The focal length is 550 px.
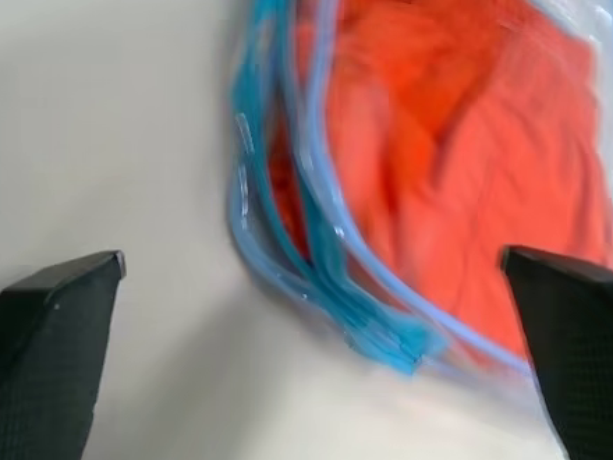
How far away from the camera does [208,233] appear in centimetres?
15.3

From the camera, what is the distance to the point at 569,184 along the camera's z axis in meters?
0.22

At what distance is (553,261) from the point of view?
3.57 inches

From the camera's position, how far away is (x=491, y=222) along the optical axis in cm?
18.2

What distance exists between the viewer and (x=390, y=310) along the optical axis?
0.14m

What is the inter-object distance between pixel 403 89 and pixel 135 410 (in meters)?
0.12

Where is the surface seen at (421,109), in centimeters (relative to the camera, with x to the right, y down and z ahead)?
(3.6, -3.8, 17.3)

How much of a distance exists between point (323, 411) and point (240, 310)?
1.43 inches

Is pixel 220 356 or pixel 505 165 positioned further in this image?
pixel 505 165

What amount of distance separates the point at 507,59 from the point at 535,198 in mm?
62

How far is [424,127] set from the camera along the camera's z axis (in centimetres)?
17.1

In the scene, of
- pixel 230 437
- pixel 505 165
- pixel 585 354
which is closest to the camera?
pixel 585 354

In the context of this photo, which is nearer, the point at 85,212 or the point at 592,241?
the point at 85,212

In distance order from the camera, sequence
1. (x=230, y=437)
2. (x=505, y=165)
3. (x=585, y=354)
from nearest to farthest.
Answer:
1. (x=585, y=354)
2. (x=230, y=437)
3. (x=505, y=165)

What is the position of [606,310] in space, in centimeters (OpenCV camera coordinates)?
(3.9, 1.0, 7.3)

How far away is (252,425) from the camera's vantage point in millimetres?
140

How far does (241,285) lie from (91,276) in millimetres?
68

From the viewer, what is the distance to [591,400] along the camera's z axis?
7.6 centimetres

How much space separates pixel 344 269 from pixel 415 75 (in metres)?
0.07

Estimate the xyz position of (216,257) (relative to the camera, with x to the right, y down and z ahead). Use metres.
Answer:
(-0.025, 0.007, 0.152)

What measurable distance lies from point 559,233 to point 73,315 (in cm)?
18.4

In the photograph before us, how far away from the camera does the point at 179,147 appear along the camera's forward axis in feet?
0.52

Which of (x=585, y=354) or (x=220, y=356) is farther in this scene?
(x=220, y=356)
